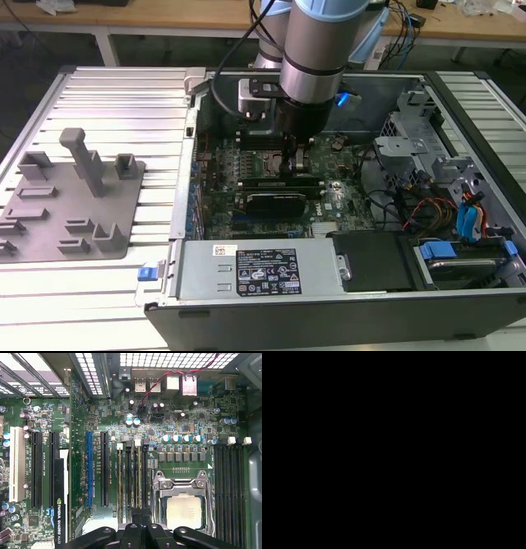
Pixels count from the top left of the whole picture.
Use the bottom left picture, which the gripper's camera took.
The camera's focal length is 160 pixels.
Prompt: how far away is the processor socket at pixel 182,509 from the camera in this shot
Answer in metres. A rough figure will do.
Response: about 0.20 m

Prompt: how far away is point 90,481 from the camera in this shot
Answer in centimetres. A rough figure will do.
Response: about 20 cm

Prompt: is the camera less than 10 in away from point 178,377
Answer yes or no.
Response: yes

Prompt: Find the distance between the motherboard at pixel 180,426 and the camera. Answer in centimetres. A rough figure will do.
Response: about 21 cm

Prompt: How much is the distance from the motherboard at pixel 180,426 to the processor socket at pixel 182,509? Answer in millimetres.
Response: about 104 mm

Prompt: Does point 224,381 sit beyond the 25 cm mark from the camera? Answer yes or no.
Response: no

